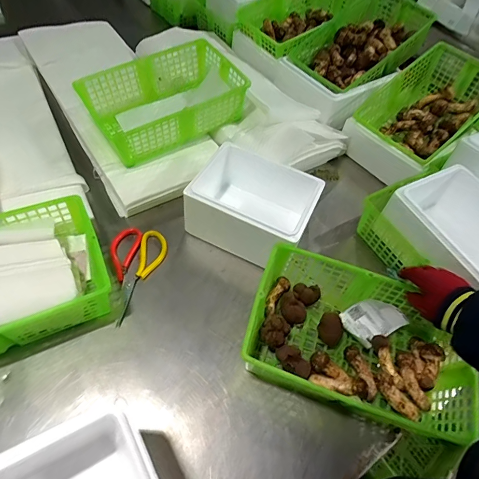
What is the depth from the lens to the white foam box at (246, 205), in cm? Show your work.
Edge pixels: (187, 185), (301, 238)
Physical size across the view: about 25.9 cm
Size in pixels = sqrt((301 - 187)^2 + (238 - 185)^2) = 126 px
Focal length: about 360 px
Depth = focal length * physical size / size in pixels = 360 * 25.9 / 126 = 74.0 cm
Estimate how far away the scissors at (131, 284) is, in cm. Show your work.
Edge pixels: (167, 243), (116, 320)
Physical size across the view: about 17.8 cm
Size in pixels = sqrt((167 - 116)^2 + (320 - 243)^2) = 92 px
Depth = focal length * physical size / size in pixels = 360 * 17.8 / 92 = 69.7 cm
